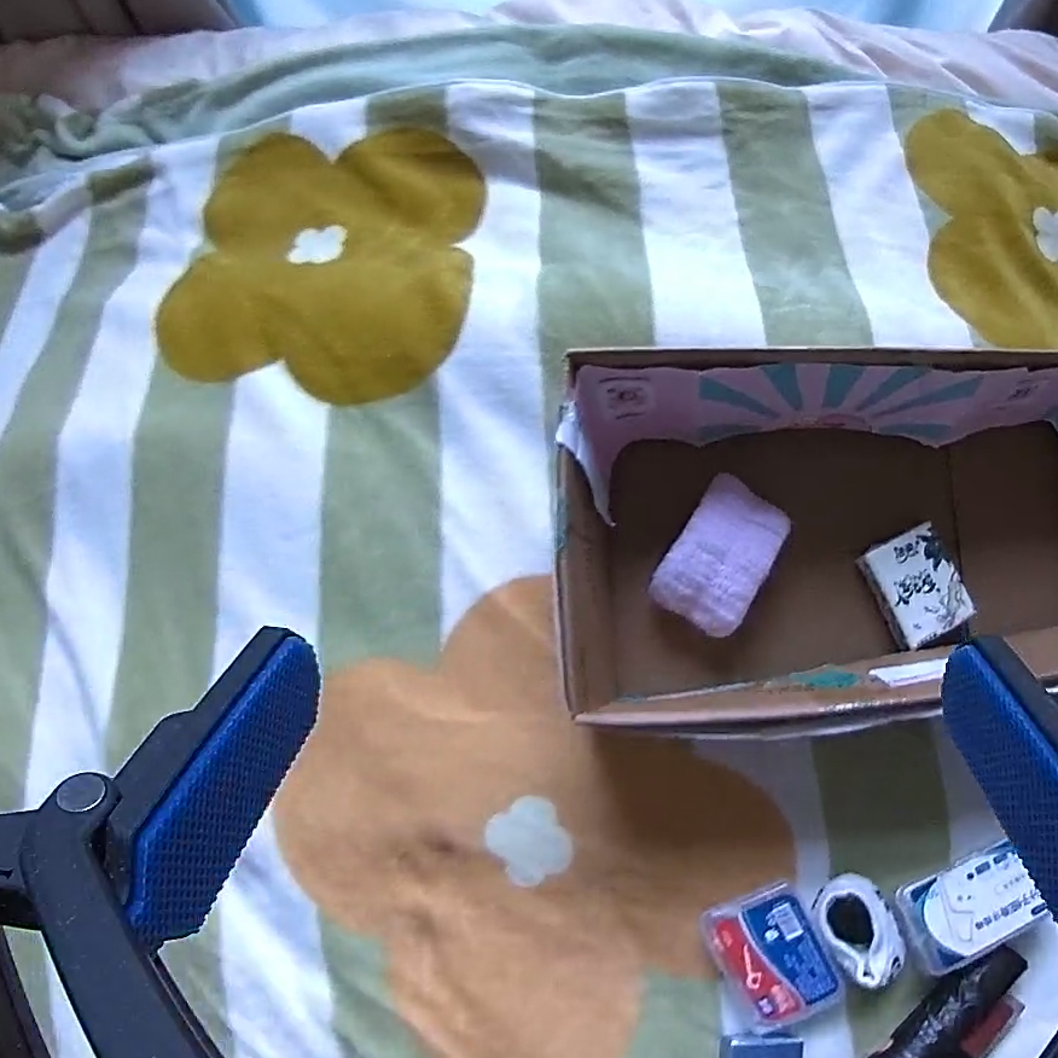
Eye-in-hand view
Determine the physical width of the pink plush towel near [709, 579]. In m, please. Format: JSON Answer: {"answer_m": 0.051}
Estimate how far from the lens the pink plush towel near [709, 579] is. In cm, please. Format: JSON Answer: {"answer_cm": 38.2}
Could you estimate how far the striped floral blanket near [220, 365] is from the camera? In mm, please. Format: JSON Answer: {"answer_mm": 446}
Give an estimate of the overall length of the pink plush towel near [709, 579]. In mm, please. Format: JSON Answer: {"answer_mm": 75}
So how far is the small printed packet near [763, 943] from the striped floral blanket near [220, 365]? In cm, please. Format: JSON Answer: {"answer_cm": 47.8}
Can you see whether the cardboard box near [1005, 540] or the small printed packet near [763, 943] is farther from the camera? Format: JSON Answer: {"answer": "cardboard box"}
